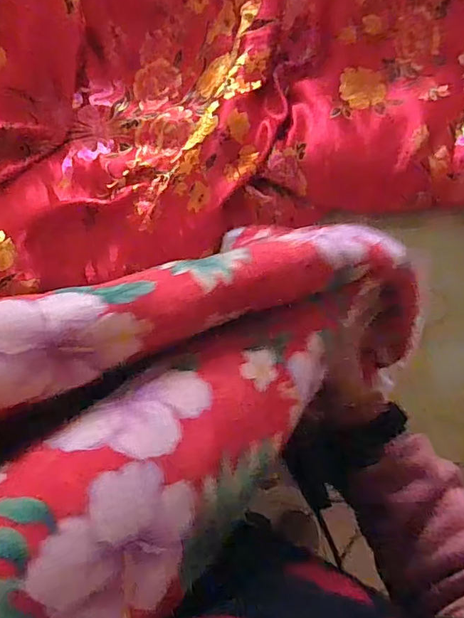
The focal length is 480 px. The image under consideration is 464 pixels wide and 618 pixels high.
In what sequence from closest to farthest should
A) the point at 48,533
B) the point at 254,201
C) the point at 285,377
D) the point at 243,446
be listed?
1. the point at 48,533
2. the point at 243,446
3. the point at 285,377
4. the point at 254,201

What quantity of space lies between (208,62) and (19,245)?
1.710 feet

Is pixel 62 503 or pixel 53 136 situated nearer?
pixel 62 503

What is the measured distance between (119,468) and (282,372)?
5.33 inches

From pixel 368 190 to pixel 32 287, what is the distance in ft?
1.827

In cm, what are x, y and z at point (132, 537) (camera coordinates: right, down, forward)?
(-4.1, 9.0, 18.8)

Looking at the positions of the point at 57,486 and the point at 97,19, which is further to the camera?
the point at 97,19

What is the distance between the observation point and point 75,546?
16.6 cm

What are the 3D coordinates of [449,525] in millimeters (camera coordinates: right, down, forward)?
(155, 160, 384)

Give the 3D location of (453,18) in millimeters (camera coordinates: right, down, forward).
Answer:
(399, -541, 953)

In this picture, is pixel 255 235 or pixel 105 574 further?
pixel 255 235

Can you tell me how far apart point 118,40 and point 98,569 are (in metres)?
0.992

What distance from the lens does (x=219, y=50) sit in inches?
36.64

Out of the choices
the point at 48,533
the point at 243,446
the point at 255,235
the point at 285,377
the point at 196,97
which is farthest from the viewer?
the point at 196,97

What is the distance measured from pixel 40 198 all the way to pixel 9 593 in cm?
74.8

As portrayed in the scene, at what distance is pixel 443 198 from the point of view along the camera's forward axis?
0.837 meters

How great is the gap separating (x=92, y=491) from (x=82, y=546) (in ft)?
0.061

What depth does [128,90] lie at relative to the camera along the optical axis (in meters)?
0.909

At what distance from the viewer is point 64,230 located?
74.9cm

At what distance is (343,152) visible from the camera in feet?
2.603

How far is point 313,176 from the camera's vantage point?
80.2 cm

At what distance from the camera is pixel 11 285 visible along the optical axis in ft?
2.299

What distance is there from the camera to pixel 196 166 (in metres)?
0.756
